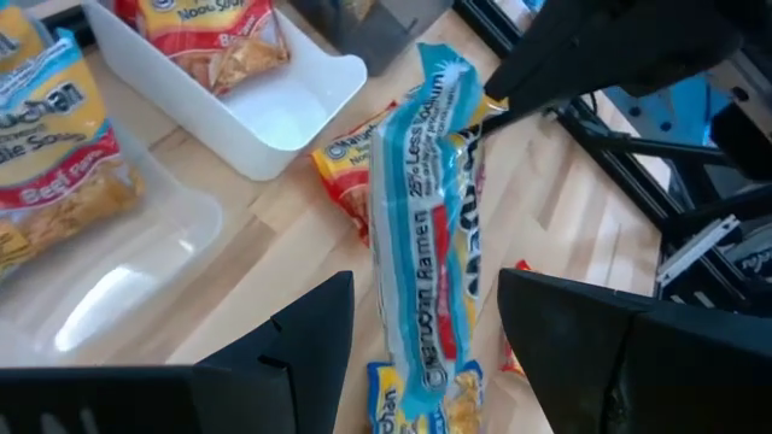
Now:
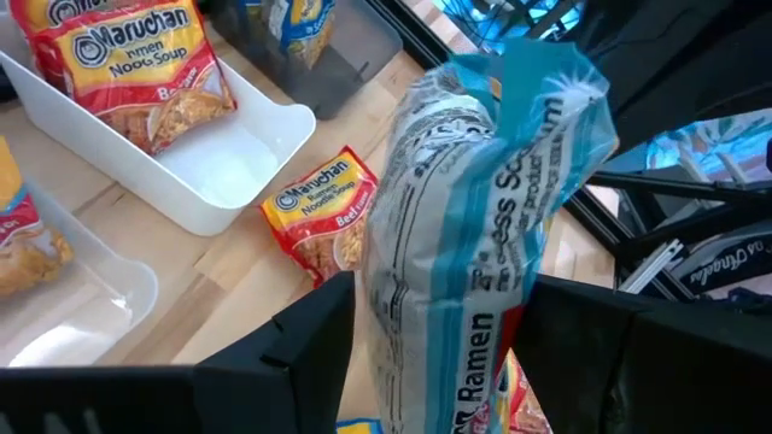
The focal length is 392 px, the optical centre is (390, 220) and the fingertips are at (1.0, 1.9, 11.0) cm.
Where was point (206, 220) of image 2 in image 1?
[261, 164]
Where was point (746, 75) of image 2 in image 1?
out of view
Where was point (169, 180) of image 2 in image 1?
[230, 121]
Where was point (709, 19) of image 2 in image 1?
out of view
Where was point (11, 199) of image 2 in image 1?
[98, 128]
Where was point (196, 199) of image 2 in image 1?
[254, 140]
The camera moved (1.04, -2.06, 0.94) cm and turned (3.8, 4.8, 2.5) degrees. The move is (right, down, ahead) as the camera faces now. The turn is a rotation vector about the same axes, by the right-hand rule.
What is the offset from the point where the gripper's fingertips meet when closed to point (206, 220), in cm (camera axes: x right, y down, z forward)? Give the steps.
In image 1: (261, 164)
Lens distortion: small
Corrected for the turn = (261, 164) rotated by (-3.8, -4.8, -2.5) degrees = (223, 195)
Disparity in y = 195 − 220 = -25 px
Pixels from centre = 195 − 220 = -25 px
Depth = (focal length × move down − pixels from centre × move ahead) ÷ disparity = (392 × (-2.06) − (-25) × 0.94) ÷ (-25) = (-807.52 − (-23.5)) ÷ (-25) = -784.02 ÷ (-25) = 31.4 cm
Right of the camera = (x − centre x) × depth ÷ focal length = (206 − 390) × 31.4 ÷ 392 = -14.7 cm
Down from the camera = (y − centre y) × depth ÷ focal length = (220 − 220) × 31.4 ÷ 392 = 0.0 cm
Offset = (right, down, depth) − fingertips = (-14.7, 0.0, 31.4) − (1.0, 1.9, 11.0) = (-15.7, -1.9, 20.4) cm
If I closed now, would that point be between the fingertips? no
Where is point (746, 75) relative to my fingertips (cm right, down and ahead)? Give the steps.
In image 1: out of view, so can't triangulate
Depth by eye ≈ 9.2 cm
Right of the camera ≈ 8.5 cm
Down from the camera ≈ -3.5 cm
Offset = (right, down, depth) − fingertips = (8.5, -3.5, 9.2) − (1.0, 1.9, 11.0) = (7.5, -5.4, -1.8) cm
If I closed now, would that point be between the fingertips? no
